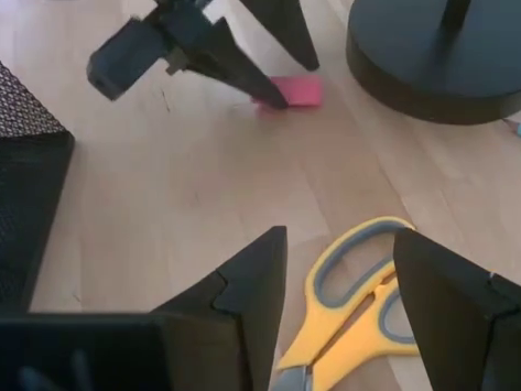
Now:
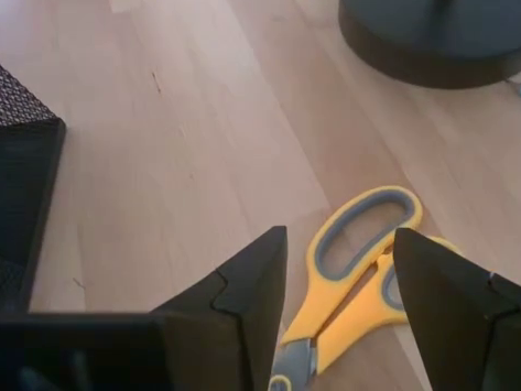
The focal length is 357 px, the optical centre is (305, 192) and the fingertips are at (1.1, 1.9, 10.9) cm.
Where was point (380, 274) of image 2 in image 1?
[377, 304]
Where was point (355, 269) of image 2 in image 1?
[353, 297]
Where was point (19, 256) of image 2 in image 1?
[20, 269]
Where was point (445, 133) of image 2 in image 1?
[444, 167]
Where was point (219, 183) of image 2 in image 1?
[223, 204]
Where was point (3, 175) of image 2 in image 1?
[10, 184]
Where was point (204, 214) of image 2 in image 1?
[206, 233]
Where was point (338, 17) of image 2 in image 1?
[346, 51]
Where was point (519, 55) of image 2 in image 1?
[517, 96]
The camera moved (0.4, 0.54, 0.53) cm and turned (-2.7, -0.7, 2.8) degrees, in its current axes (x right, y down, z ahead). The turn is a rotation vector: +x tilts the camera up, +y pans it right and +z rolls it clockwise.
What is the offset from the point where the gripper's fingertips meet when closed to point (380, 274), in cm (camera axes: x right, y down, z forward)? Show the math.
In image 1: (377, 304)
Lens distortion: small
Without the rotation = (377, 304) rotated by (2.7, 0.7, -2.8) degrees = (385, 282)
Disparity in y = 282 − 274 = 8 px, too small to triangulate
Depth ≈ 17.0 cm
Right of the camera = (x − centre x) × depth / focal length = (380 − 305) × 17.0 / 357 = 3.6 cm
Down from the camera = (y − centre y) × depth / focal length = (274 − 192) × 17.0 / 357 = 3.9 cm
From the fingertips = (right, down, depth) − fingertips = (3.6, 3.9, 17.0) − (1.1, 1.9, 10.9) = (2.5, 2.0, 6.1) cm
Between the fingers? no
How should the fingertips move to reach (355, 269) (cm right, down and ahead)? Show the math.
In image 1: (353, 297)
Lens distortion: small
Without the rotation = (353, 297) rotated by (2.7, 0.7, -2.8) degrees = (361, 277)
Disparity in y = 277 − 269 = 8 px, too small to triangulate
Depth ≈ 17.3 cm
Right of the camera = (x − centre x) × depth / focal length = (355 − 305) × 17.3 / 357 = 2.4 cm
Down from the camera = (y − centre y) × depth / focal length = (269 − 192) × 17.3 / 357 = 3.7 cm
From the fingertips = (right, down, depth) − fingertips = (2.4, 3.7, 17.3) − (1.1, 1.9, 10.9) = (1.3, 1.8, 6.4) cm
Between the fingers? no
